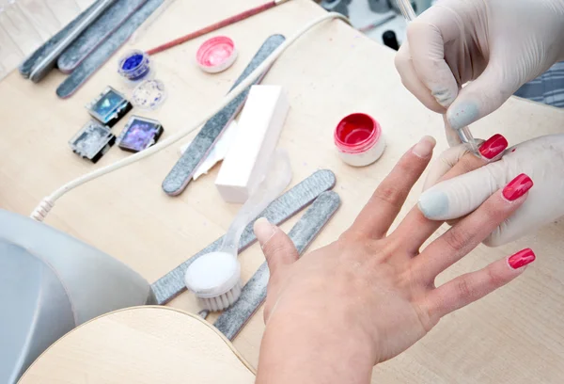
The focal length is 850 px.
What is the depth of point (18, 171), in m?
0.673
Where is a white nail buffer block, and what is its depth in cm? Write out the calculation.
Pixel: (253, 142)
Opposite edges: (228, 201), (275, 86)
Span in pixels = sqrt((275 - 228)**2 + (201 - 86)**2) = 124 px
Physical span ~ 8.8 cm
Depth = focal length * physical span / span in pixels = 850 * 8.8 / 124 = 60.3 cm
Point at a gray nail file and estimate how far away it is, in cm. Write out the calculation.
Pixel: (247, 237)
Opposite edges: (155, 294), (332, 173)
Span in pixels = sqrt((332 - 155)**2 + (294 - 173)**2) = 214 px
Physical span ~ 14.7 cm
Depth = focal length * physical span / span in pixels = 850 * 14.7 / 214 = 58.4 cm
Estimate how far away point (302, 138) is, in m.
0.623
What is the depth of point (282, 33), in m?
0.681
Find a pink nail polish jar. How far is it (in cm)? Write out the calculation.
Pixel: (359, 139)
Opposite edges: (350, 115), (368, 164)
Span in pixels = sqrt((368 - 350)**2 + (164 - 115)**2) = 52 px
Physical span ~ 3.6 cm
Depth = focal length * physical span / span in pixels = 850 * 3.6 / 52 = 58.8 cm
